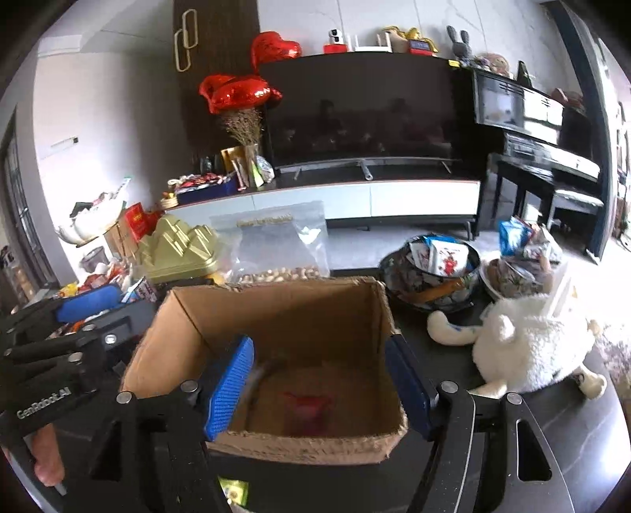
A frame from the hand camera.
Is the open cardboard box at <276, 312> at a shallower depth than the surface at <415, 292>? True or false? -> true
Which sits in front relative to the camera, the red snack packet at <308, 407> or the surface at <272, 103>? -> the red snack packet at <308, 407>
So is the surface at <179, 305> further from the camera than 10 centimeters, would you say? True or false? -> true
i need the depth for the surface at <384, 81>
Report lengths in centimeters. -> about 106 centimeters
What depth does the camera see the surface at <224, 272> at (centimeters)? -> about 43 centimeters
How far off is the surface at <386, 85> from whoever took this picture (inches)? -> about 42 inches
